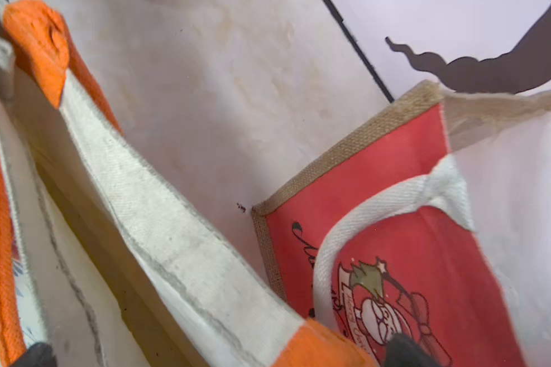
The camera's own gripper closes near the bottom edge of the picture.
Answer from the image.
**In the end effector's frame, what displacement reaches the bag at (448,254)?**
127 mm right, 58 mm down and 103 mm forward

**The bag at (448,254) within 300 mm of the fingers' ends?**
yes

